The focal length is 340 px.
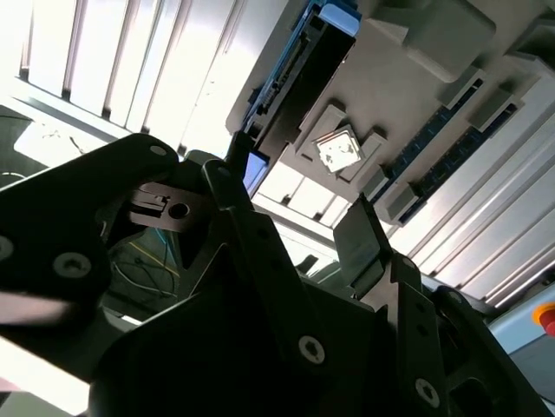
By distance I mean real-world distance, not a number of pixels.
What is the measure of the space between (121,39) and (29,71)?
9.9 centimetres

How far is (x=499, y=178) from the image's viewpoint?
338mm

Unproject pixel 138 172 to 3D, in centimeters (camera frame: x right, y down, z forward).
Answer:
(-3.7, -0.9, 9.2)

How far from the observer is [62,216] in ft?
0.228

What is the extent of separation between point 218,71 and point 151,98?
0.072 metres

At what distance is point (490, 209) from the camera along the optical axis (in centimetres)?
35.7

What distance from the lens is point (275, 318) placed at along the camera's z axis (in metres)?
0.068

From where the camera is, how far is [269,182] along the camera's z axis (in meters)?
0.360

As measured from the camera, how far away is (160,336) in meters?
0.064

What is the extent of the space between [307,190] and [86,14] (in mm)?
255

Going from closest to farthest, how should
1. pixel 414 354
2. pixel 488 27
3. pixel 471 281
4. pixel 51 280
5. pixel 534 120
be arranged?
pixel 51 280 < pixel 414 354 < pixel 488 27 < pixel 534 120 < pixel 471 281

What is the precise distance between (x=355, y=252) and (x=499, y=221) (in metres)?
0.303

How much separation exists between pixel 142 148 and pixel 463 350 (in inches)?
4.45

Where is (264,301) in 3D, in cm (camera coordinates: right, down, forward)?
(-0.3, 2.0, 7.0)

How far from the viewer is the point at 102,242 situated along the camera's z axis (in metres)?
0.069

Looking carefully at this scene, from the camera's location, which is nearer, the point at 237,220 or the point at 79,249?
the point at 79,249

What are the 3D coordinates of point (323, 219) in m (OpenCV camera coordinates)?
(0.052, 0.014, 0.380)

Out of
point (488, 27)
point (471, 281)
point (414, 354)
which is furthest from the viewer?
point (471, 281)

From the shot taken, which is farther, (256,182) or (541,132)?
(541,132)

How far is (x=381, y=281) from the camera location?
116 mm

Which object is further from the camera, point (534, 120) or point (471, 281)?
point (471, 281)

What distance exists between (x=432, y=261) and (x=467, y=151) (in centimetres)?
15.2

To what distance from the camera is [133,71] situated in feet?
1.023
